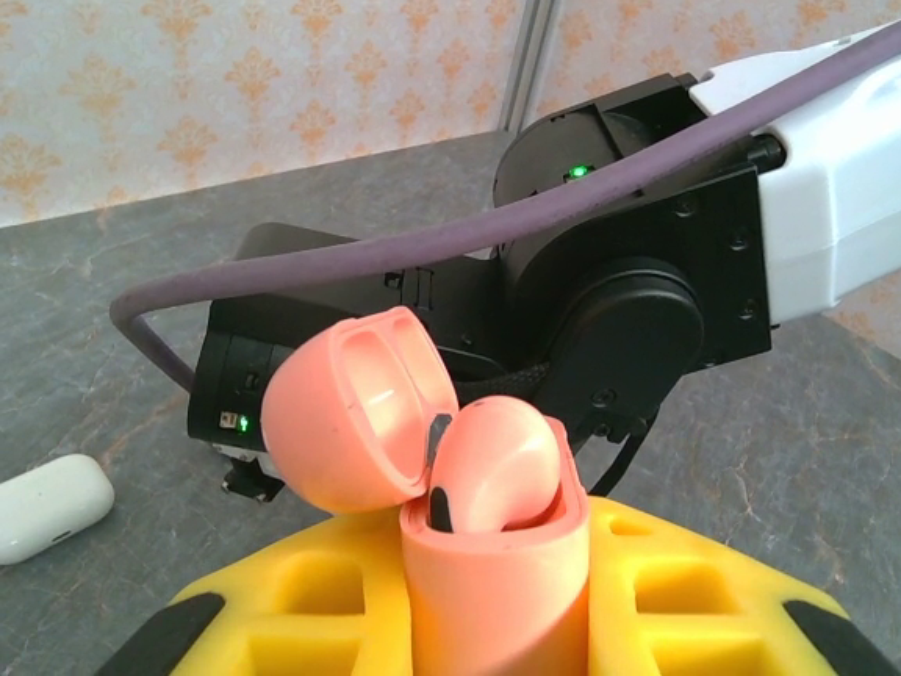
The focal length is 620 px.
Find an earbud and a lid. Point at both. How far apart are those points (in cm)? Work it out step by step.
Earbud: pixel (495, 468), depth ≈ 6.5 cm
Lid: pixel (352, 406), depth ≈ 6.1 cm
Gap across the image ≈ 1.6 cm
Depth gap = 6.5 − 6.1 = 0.4 cm
Distance = √(gap across the image² + depth gap²) = √(1.6² + 0.4²) = 1.6 cm
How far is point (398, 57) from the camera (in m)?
0.741
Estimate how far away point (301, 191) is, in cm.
65.0
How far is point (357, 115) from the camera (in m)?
0.743
